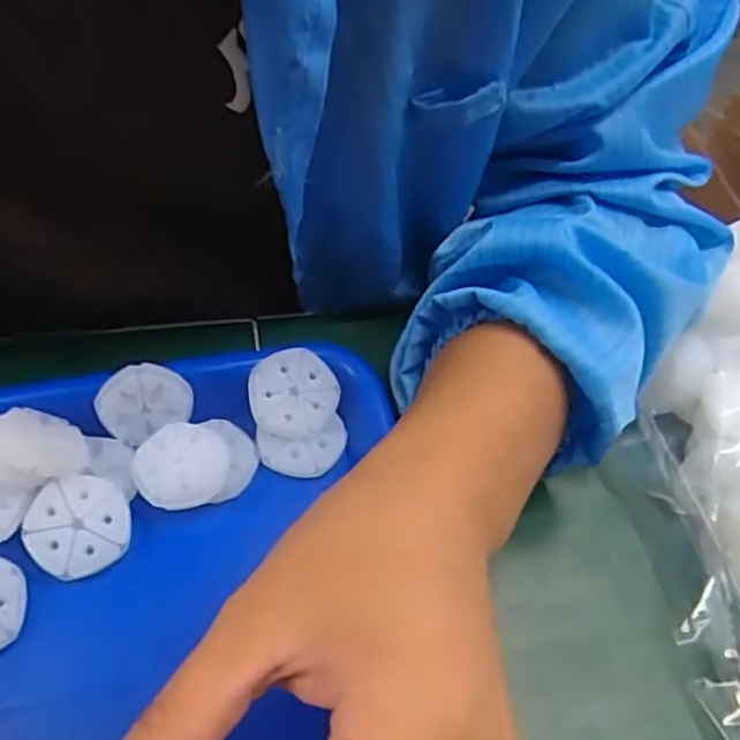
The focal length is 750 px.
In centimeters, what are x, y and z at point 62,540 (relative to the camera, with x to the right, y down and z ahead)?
(-11.8, 6.5, 28.7)

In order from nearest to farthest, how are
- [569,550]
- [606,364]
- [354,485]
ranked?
[354,485] → [606,364] → [569,550]

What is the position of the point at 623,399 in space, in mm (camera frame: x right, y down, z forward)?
(96, 11, 283)

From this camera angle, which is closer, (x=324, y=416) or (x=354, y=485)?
(x=354, y=485)

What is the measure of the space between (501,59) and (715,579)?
0.715 feet

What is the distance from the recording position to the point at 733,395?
320 millimetres

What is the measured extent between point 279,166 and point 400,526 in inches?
5.78

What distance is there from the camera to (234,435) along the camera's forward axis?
0.325 metres

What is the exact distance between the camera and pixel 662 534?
321 mm

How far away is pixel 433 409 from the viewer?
0.264 m

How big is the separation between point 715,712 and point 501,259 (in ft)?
0.621

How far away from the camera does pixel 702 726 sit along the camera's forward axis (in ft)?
0.921

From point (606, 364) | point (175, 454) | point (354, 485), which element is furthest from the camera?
point (175, 454)

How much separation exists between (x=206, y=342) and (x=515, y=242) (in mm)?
165

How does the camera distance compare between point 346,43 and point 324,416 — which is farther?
point 324,416

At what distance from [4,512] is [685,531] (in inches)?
10.82

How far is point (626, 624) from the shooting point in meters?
0.314

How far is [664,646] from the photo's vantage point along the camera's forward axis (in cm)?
30.1

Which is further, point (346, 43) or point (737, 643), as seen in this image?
point (737, 643)

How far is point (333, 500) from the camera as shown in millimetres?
239

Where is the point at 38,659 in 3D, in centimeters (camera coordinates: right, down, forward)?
(-12.5, 11.0, 28.2)

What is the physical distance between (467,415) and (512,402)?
20 mm

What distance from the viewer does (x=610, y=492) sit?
33.7 cm
